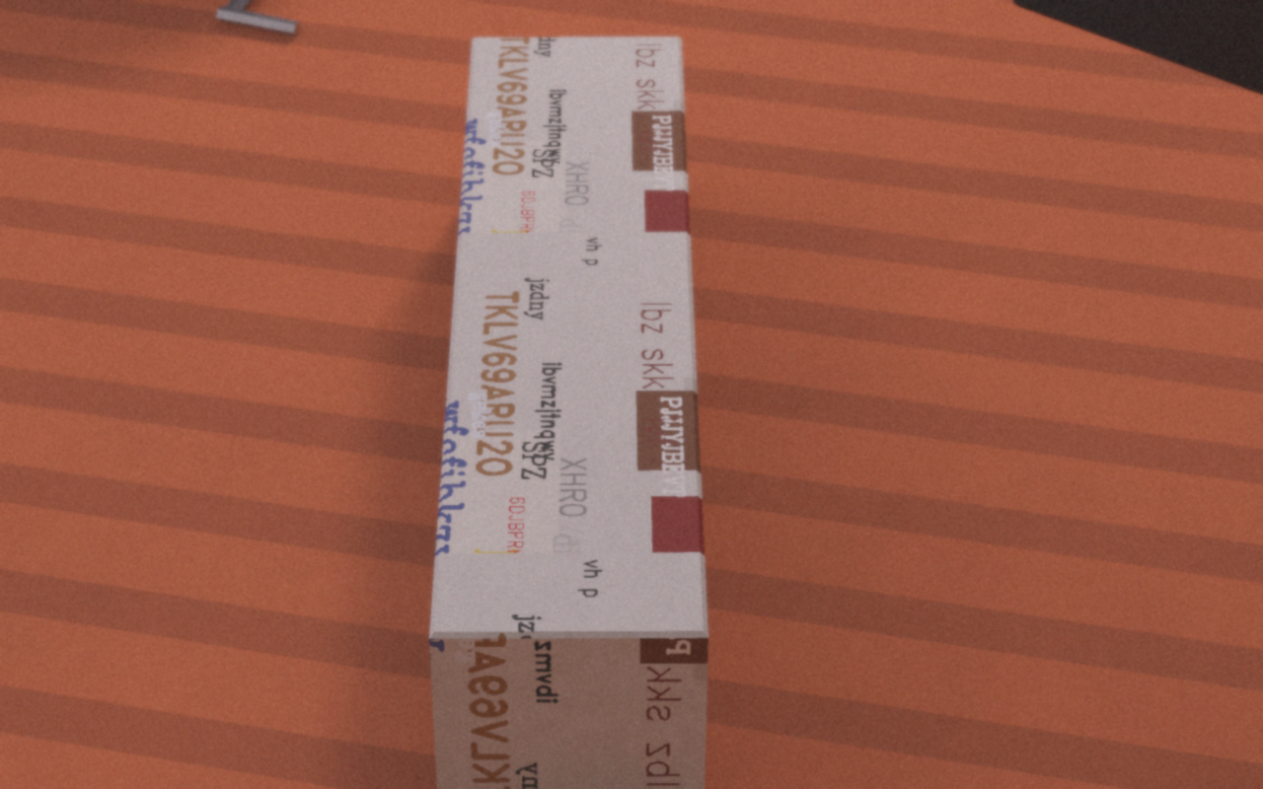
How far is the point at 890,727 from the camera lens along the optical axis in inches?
19.79

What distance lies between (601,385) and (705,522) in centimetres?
4.3

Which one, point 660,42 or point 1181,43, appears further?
point 660,42

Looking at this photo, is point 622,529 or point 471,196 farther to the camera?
point 471,196

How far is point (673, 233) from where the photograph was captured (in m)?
0.56

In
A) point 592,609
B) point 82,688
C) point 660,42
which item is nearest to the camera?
point 592,609

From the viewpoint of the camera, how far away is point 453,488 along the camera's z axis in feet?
1.63

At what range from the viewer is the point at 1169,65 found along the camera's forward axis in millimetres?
685

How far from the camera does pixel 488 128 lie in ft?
1.94

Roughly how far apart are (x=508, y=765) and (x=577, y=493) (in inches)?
1.88

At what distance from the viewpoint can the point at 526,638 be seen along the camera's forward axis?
1.529 ft

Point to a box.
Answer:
(571,431)

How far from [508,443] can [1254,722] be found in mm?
139

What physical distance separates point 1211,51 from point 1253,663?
0.11m

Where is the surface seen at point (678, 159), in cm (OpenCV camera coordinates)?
(0.9, -4.7, 58.1)

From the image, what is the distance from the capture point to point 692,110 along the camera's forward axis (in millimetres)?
668

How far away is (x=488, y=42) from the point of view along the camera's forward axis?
24.34 inches

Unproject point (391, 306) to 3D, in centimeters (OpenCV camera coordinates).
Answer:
(-5.0, -1.8, 60.5)
